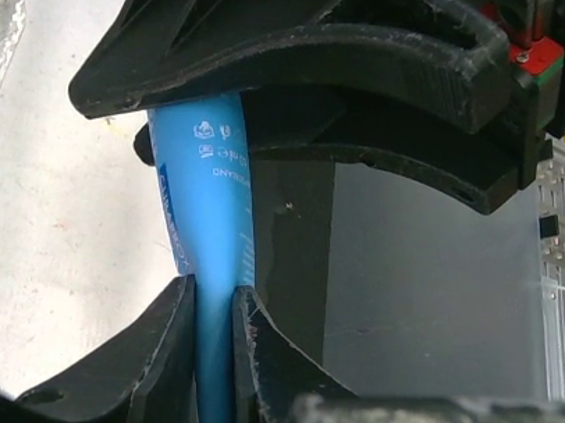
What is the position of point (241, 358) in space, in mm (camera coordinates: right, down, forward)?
(-7, 25, 91)

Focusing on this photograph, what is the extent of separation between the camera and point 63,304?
15.60 inches

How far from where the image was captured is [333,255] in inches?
22.23

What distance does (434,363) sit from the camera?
2.014 feet

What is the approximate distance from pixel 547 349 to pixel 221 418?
73.0 centimetres

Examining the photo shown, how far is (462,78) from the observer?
10.0 centimetres

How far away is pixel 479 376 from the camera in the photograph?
65.3 centimetres

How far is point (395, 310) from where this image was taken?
0.598 metres

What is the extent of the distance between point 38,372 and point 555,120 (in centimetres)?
36.4

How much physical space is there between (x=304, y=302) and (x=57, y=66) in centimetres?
30.5

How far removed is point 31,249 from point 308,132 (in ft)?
0.982

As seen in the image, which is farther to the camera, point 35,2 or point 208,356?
point 35,2

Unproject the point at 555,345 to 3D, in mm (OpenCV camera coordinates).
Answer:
(365, 181, 758)

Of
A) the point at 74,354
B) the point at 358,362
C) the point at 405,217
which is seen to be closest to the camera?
the point at 74,354

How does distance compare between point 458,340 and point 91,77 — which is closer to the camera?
point 91,77

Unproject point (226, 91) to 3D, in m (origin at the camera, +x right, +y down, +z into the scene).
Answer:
(-0.015, -0.031, 0.142)

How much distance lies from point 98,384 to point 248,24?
96 millimetres

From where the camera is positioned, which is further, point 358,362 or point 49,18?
point 358,362

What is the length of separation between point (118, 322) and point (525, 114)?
36.2 centimetres

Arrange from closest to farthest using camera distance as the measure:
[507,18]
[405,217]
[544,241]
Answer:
1. [507,18]
2. [405,217]
3. [544,241]

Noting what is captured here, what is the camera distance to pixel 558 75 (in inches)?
4.65

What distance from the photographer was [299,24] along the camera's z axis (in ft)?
0.424

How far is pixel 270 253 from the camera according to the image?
0.517m
